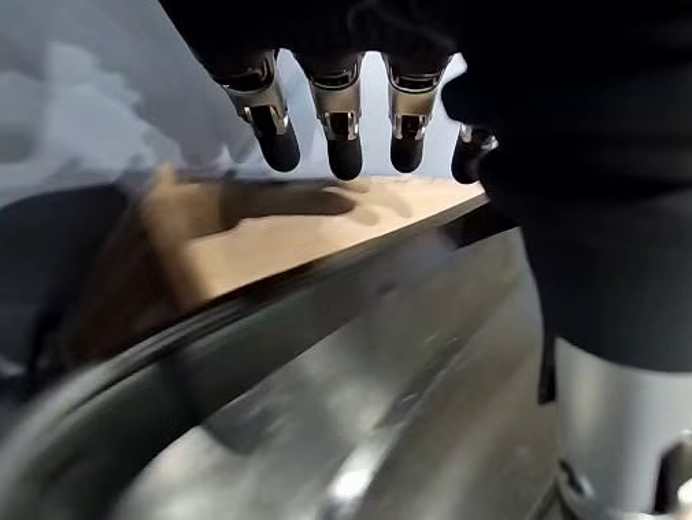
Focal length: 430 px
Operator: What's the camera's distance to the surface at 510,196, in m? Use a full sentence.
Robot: From the lens, the surface at 510,196 is about 0.063 metres away.
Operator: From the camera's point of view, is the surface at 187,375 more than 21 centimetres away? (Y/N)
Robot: N.
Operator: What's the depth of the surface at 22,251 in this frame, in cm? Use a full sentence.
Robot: The z-distance from the camera to the surface at 22,251 is 13.6 centimetres.
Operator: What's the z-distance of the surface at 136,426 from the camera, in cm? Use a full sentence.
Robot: In this image, the depth of the surface at 136,426 is roughly 9.7 centimetres.
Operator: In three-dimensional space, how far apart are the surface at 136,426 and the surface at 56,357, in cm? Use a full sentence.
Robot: As the crow flies, the surface at 136,426 to the surface at 56,357 is 6.1 centimetres.
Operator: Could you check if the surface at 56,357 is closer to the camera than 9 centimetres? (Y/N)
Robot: N.
